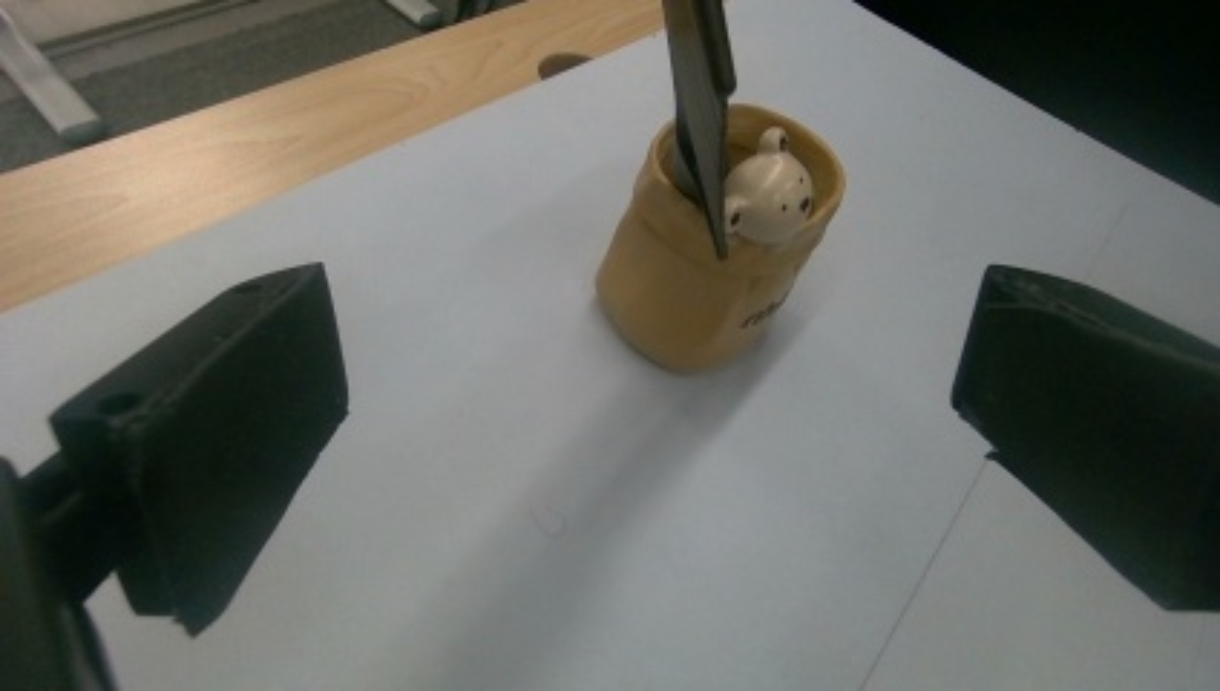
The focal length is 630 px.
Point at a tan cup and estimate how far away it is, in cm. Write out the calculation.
Position in the image: (692, 303)
Opposite edges: (635, 193), (792, 278)
Apparent size = sqrt((792 - 635)^2 + (278 - 193)^2) = 179 px
True size: about 6.5 cm
Depth = focal length * true size / apparent size = 630 * 6.5 / 179 = 22.9 cm
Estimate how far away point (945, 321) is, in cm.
30.7
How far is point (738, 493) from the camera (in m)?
0.233
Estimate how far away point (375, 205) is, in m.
0.283
